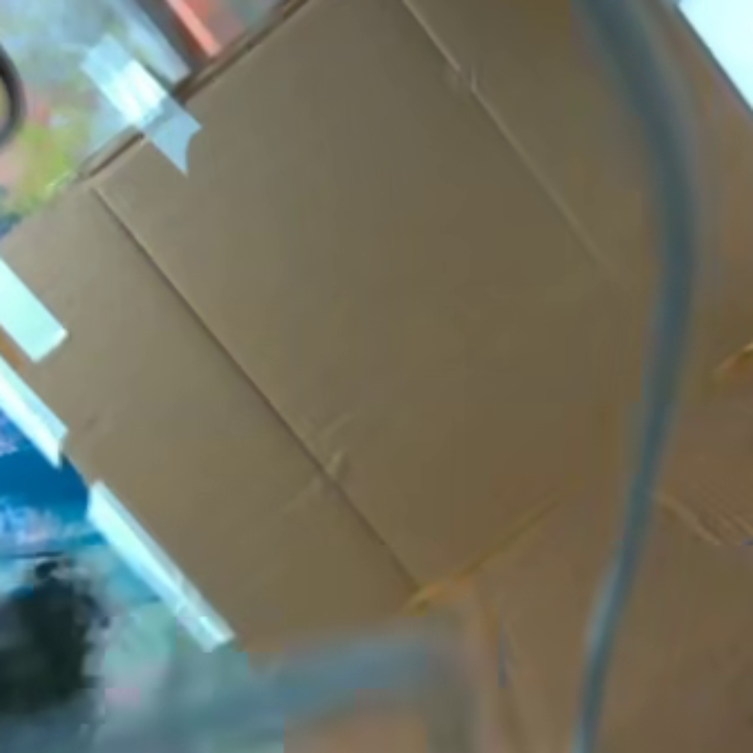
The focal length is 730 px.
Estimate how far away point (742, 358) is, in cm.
79.2
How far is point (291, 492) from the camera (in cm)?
81.1
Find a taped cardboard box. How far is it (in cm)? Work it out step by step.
Location: (378, 267)
Edge pixels: (78, 464), (621, 144)
Apparent span = sqrt((621 - 78)^2 + (464 - 144)^2) = 630 px
Physical span: about 69.2 cm
Depth = focal length * physical span / apparent span = 730 * 69.2 / 630 = 80.2 cm
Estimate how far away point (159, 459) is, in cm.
80.6
